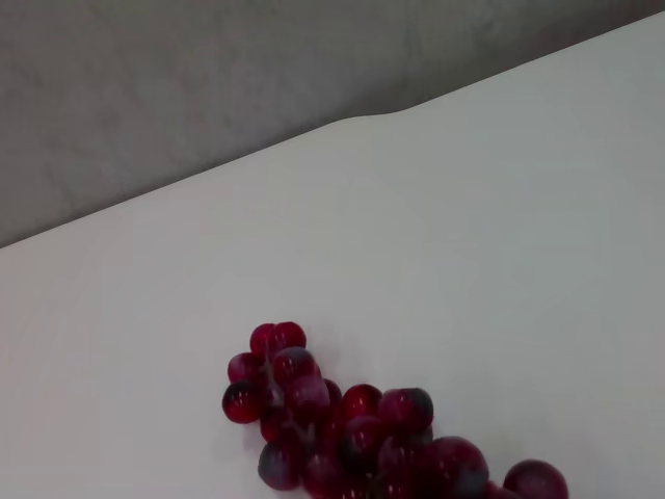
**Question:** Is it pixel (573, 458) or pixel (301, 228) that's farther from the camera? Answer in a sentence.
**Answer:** Depth comparison of pixel (573, 458) and pixel (301, 228): the farther is pixel (301, 228).

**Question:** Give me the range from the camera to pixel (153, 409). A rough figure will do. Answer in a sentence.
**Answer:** In camera coordinates, pixel (153, 409) has a depth of 289 mm.

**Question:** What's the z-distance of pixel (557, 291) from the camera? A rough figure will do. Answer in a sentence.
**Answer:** Pixel (557, 291) is at a depth of 262 mm.

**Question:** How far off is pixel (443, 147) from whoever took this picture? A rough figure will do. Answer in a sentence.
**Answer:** The range from the camera to pixel (443, 147) is 374 mm.

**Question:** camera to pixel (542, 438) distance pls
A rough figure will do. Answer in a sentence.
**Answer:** From where the picture was taken, pixel (542, 438) is about 215 mm away.

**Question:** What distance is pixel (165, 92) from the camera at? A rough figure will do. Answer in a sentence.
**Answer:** From the viewpoint of this photo, pixel (165, 92) is 424 mm away.

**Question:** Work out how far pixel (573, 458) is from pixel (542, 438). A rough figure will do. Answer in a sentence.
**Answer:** The vector from pixel (573, 458) to pixel (542, 438) has a length of 12 mm.

